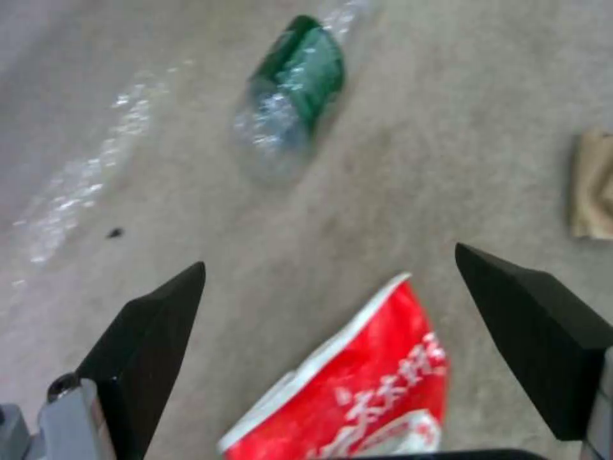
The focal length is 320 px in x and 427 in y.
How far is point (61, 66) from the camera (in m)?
0.292
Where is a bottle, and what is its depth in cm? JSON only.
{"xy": [316, 56], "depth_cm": 22.9}
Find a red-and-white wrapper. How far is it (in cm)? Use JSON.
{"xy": [367, 395], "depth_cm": 22.4}
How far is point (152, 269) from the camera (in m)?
0.257
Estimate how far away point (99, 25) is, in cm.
30.1
